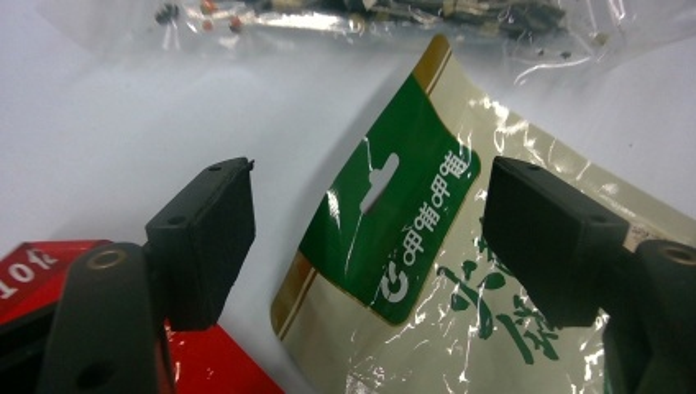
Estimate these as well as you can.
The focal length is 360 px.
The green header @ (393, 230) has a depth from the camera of 4.7 in.
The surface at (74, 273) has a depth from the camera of 2.6 in.
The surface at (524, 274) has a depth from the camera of 3.6 in.
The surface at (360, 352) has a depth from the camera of 4.5 in.
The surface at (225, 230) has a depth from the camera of 3.4 in.
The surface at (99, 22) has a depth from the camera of 6.0 in.
